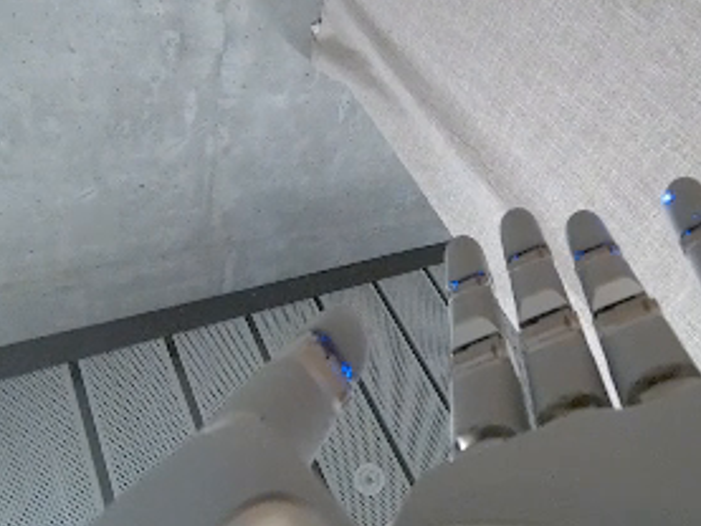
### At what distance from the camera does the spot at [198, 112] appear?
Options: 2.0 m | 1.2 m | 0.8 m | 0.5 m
1.2 m

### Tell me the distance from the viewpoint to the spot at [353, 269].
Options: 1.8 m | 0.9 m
1.8 m

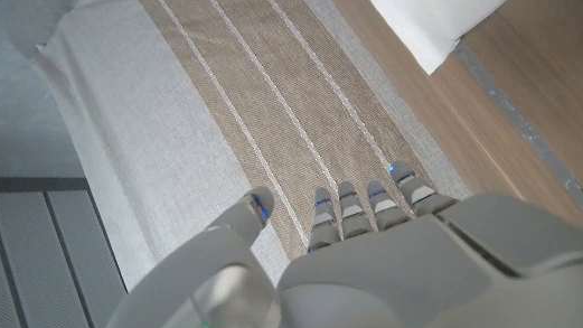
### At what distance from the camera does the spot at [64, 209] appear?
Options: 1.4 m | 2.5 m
1.4 m

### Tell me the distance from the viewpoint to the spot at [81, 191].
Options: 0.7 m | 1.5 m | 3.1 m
1.5 m

